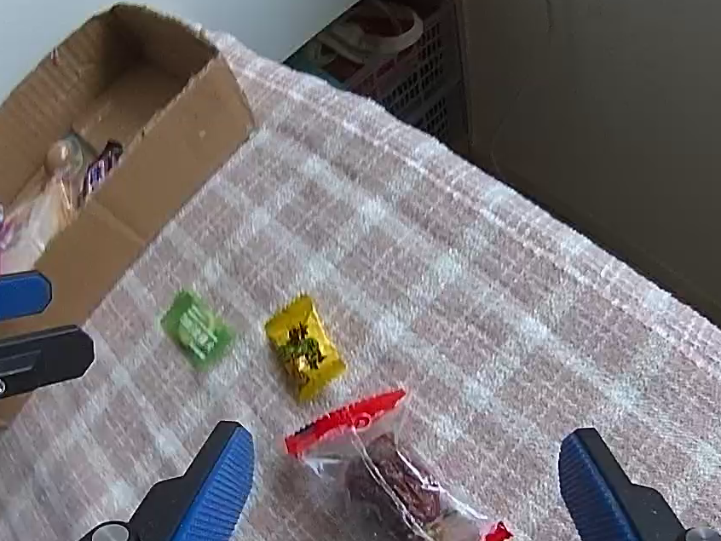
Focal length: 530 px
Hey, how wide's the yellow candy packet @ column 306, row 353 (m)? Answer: ~0.026 metres.
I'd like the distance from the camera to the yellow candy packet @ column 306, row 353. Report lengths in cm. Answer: ~22.9 centimetres.
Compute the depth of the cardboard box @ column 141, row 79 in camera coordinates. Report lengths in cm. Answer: ~33.6 centimetres.
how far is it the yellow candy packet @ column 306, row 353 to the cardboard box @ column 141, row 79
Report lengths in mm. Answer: ~266 millimetres.
